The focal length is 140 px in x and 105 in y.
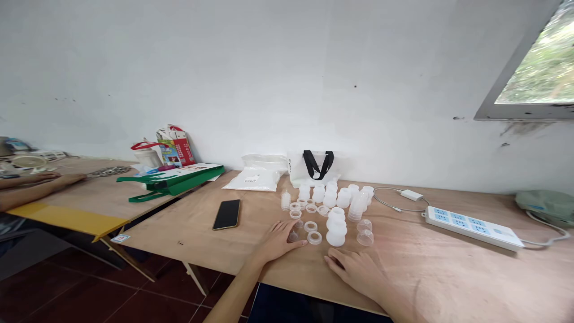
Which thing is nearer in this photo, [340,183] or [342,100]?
[342,100]

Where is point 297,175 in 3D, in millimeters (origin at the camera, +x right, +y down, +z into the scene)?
(30, 79, 703)

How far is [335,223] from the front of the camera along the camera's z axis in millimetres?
381

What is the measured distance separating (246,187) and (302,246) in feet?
1.357

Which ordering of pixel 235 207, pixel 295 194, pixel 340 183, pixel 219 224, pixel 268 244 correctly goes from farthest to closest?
1. pixel 340 183
2. pixel 295 194
3. pixel 235 207
4. pixel 219 224
5. pixel 268 244

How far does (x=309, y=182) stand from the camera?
0.725 metres

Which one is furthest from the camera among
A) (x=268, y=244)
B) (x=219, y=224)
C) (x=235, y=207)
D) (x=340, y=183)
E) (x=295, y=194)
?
(x=340, y=183)

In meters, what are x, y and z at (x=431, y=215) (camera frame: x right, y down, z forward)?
(0.495, 0.243, 0.506)

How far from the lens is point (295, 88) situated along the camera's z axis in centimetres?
64.2

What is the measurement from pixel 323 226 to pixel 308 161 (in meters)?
0.314

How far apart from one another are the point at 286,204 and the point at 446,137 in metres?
0.791

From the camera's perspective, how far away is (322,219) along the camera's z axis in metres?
0.509

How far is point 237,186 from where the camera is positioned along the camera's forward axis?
70.6 cm

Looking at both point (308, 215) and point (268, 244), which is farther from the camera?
point (308, 215)

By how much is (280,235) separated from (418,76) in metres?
0.873

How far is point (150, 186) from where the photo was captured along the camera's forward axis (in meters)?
0.751

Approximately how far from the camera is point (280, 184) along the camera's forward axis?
0.772m

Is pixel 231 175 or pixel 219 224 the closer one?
pixel 219 224

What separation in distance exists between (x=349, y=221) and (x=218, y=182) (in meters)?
0.693

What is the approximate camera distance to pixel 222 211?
0.552 meters

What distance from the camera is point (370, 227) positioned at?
462 mm

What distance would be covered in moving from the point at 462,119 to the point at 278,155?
82.4cm

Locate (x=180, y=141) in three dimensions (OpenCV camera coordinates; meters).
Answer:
(-0.669, -0.174, 0.862)
